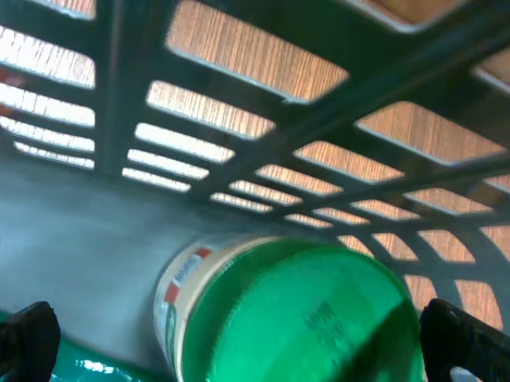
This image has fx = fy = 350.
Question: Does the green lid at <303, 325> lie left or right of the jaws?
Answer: From the hand's current position, the green lid at <303, 325> is to the right.

